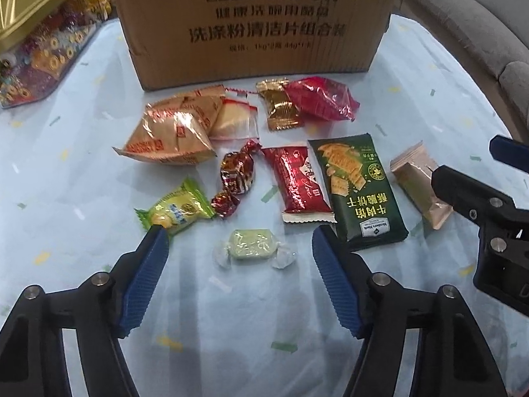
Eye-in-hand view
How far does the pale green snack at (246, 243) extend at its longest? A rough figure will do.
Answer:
Around 3 centimetres long.
